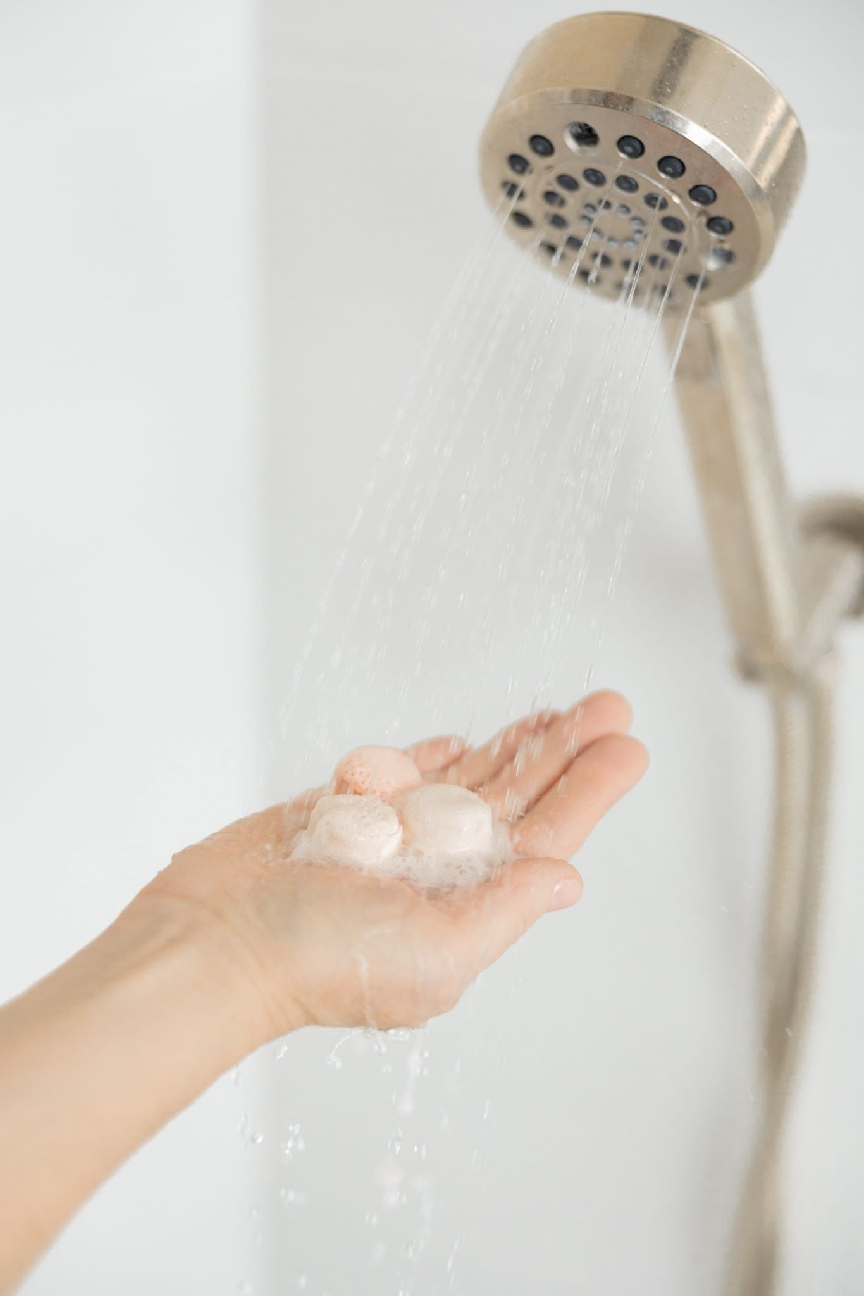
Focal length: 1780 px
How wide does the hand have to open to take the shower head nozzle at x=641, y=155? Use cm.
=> It's about 10.3cm across.
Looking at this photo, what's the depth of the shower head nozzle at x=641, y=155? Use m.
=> I'd estimate 0.587m.
